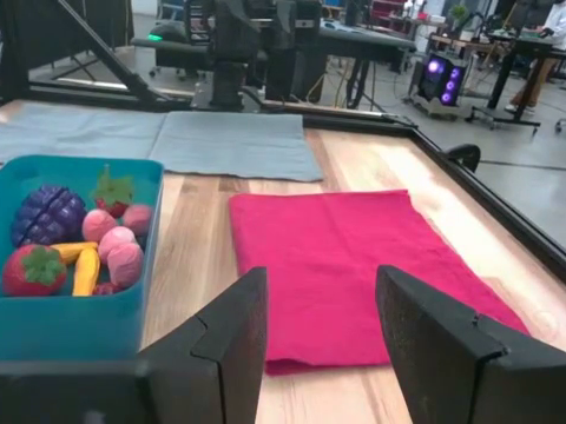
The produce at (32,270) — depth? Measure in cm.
25.8 cm.
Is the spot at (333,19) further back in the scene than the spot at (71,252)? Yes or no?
Yes.
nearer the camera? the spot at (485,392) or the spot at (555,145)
The spot at (485,392).
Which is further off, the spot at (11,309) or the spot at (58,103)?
The spot at (58,103).
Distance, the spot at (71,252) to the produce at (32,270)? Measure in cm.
4.7 cm.
